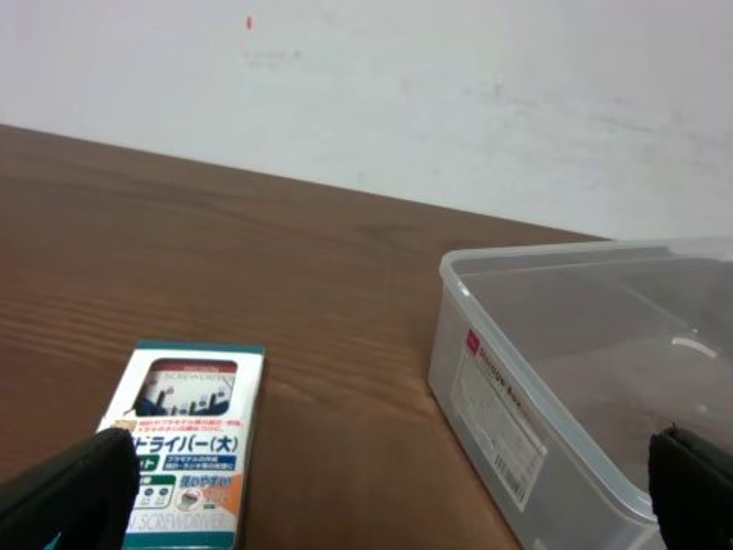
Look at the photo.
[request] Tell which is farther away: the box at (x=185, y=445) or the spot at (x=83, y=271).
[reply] The spot at (x=83, y=271).
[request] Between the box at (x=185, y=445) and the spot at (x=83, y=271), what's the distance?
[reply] Roughly 0.220 metres.
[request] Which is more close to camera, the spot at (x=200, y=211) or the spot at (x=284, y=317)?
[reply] The spot at (x=284, y=317).
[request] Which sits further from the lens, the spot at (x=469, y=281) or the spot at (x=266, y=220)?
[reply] The spot at (x=266, y=220).
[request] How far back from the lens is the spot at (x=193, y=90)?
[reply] Roughly 0.589 metres.
